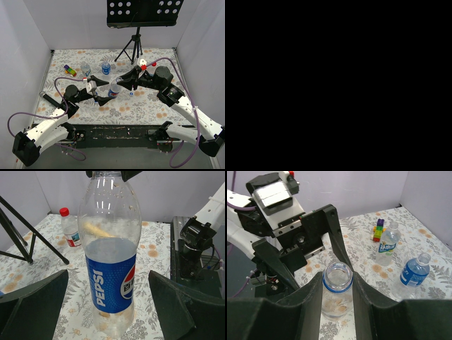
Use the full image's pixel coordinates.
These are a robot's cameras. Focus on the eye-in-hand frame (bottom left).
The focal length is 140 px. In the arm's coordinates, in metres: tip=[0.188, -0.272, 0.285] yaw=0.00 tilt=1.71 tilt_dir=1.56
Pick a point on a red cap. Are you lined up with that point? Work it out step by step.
Red cap: pixel (64, 212)
Going straight down, the gripper lands at: (108, 273)
Gap right in the picture ≈ -0.162 m
Gap up in the picture ≈ 0.354 m
Picture right, in the arm's axes = (cos(yaw), sin(yaw)) = (cos(0.00), sin(0.00)) = (1.000, 0.000)
Picture up, in the arm's axes = (-sin(yaw), cos(yaw)) = (0.000, 1.000)
Move = gap right × picture right + gap up × picture up = -0.162 × (1.000, 0.000) + 0.354 × (0.000, 1.000) = (-0.162, 0.354) m
New position = tip + move = (0.188, -0.272) + (-0.162, 0.354) = (0.026, 0.082) m
Distance to move = √((-0.162)² + 0.354²) = 0.389 m
Lined up (within 0.02 m)? 0.389 ≥ 0.02, so no
